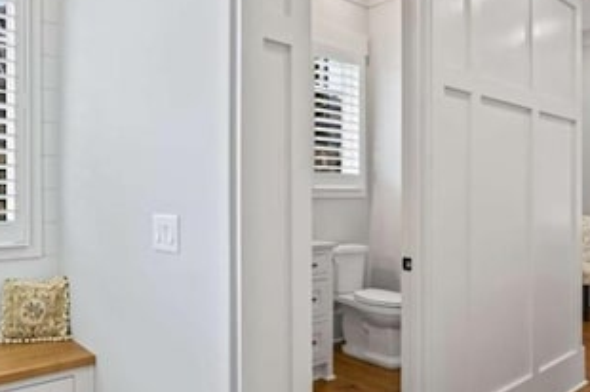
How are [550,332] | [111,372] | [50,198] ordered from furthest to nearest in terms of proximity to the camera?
[550,332]
[50,198]
[111,372]

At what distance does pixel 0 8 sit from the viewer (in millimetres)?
2482

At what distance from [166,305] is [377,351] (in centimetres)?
232

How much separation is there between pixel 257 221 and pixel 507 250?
67.5 inches

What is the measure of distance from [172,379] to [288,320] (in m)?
0.49

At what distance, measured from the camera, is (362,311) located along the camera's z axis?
12.3 ft

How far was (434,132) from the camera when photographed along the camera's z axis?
2.29 meters

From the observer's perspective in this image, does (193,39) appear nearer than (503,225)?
Yes

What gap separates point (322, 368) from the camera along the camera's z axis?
342cm

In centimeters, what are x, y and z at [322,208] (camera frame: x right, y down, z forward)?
(19, 10, 401)

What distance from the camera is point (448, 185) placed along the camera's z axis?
237 centimetres

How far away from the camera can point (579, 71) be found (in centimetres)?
348

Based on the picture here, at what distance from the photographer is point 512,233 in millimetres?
2809

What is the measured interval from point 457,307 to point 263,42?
1535mm

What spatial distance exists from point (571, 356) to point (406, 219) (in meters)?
1.87

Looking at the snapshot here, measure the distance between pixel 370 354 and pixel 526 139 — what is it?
1.84 m

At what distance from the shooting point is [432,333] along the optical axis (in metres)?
2.27

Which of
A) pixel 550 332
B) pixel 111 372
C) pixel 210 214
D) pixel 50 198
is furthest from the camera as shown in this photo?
pixel 550 332

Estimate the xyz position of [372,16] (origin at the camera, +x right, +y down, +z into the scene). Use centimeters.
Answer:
(62, -150, 435)

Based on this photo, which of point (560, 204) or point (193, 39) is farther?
point (560, 204)

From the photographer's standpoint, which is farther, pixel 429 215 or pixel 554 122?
pixel 554 122

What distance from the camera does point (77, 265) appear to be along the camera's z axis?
2487mm

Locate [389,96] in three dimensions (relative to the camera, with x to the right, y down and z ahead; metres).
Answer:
(0.74, -0.81, 4.26)
